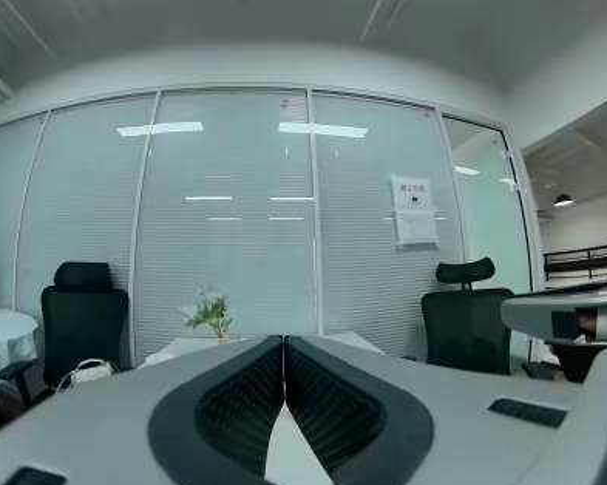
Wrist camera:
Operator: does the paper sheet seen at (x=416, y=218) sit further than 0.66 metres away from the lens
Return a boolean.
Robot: True
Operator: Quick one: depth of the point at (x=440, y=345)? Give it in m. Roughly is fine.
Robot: Approx. 1.1 metres.
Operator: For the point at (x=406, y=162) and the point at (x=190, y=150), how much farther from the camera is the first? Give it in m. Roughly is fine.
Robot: Approx. 0.2 metres.
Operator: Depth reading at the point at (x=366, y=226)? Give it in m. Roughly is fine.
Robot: Approx. 1.4 metres.
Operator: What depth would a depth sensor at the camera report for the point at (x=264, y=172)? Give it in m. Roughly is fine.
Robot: Approx. 1.4 metres.
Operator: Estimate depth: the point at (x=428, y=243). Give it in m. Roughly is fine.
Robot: Approx. 1.5 metres.
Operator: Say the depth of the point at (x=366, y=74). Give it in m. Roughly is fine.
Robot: Approx. 1.6 metres.
